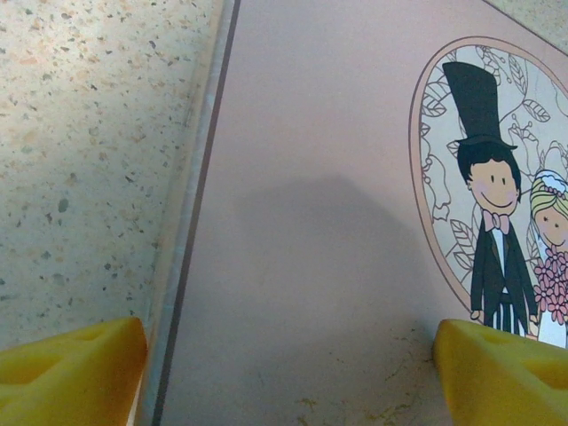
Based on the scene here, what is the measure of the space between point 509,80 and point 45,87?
7.85 inches

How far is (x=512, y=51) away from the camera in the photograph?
0.16 metres

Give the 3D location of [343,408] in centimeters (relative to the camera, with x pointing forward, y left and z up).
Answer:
(9.4, -1.6, -5.4)

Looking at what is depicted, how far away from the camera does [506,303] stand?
12.1 centimetres

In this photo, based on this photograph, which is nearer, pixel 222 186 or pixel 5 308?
pixel 222 186

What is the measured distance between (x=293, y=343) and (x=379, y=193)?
2.18 inches

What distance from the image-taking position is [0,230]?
0.413ft

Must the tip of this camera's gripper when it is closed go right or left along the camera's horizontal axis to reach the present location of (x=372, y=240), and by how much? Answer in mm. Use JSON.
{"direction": "right", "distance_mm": 27}

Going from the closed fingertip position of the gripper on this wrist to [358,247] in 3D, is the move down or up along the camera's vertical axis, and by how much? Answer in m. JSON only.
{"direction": "up", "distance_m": 0.024}

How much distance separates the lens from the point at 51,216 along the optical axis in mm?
133

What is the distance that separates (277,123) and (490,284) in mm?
93

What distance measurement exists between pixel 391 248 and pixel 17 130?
148 millimetres

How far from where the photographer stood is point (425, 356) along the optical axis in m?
0.11

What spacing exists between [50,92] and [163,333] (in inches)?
4.69

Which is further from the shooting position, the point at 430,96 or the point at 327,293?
the point at 430,96

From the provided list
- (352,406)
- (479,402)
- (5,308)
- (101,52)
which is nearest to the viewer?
(479,402)

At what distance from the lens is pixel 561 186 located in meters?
0.15

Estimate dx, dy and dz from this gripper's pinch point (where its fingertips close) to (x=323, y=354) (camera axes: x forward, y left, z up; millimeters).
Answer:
(2, -10, -5)

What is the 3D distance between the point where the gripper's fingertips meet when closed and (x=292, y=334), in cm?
0.2

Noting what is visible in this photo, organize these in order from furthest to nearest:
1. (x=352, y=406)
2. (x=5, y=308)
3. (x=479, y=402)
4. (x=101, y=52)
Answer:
(x=101, y=52), (x=5, y=308), (x=352, y=406), (x=479, y=402)

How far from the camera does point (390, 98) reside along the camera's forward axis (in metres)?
0.13

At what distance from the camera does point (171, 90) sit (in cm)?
16.5

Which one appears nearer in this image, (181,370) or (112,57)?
(181,370)

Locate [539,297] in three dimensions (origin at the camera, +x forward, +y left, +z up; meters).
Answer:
(0.128, -0.096, -0.032)

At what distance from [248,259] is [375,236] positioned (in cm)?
4.2

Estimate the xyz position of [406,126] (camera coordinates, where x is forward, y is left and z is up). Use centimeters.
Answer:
(12.6, -4.5, 3.1)

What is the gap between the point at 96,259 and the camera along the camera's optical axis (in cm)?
13.7
